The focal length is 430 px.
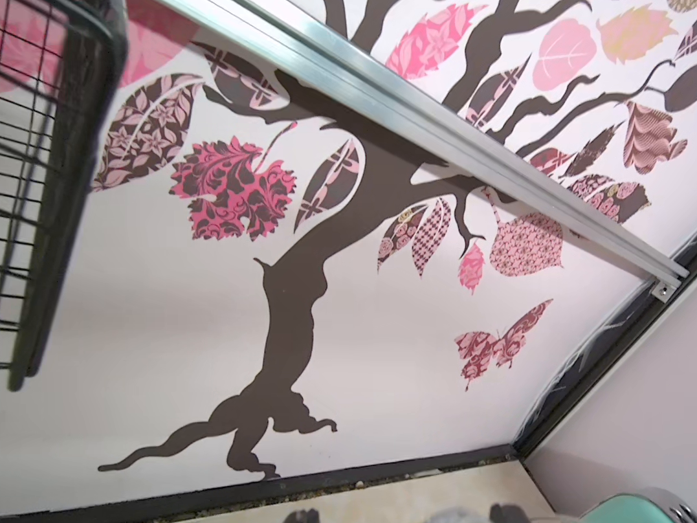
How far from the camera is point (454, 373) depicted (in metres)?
0.630

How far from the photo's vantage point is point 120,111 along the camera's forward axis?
0.872ft

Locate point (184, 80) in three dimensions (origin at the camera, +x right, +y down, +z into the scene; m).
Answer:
(-0.092, -0.096, 0.269)

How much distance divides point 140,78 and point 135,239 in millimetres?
101

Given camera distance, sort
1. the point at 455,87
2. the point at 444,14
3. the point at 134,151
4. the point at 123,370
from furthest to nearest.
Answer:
the point at 123,370 > the point at 455,87 > the point at 444,14 > the point at 134,151

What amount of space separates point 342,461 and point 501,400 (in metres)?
0.325

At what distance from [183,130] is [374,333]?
0.290 meters

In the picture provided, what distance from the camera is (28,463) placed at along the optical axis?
0.377 m

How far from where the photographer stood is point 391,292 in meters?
0.466

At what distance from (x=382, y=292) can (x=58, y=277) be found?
0.373 metres

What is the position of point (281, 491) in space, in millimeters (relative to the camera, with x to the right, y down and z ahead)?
(-78, 261, 523)

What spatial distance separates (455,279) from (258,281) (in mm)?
235

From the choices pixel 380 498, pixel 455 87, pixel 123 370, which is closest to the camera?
pixel 455 87

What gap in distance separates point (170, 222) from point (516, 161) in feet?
0.902

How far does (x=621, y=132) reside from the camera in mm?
454

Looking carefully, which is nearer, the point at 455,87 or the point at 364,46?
the point at 364,46

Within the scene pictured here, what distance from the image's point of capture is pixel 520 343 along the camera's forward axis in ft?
2.204

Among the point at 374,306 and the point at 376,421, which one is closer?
the point at 374,306

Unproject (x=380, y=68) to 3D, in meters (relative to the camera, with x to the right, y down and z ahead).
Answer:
(0.021, -0.109, 0.271)

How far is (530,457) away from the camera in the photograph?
853 millimetres

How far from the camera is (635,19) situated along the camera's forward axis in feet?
1.218

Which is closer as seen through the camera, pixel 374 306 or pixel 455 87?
pixel 455 87

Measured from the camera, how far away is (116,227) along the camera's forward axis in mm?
303
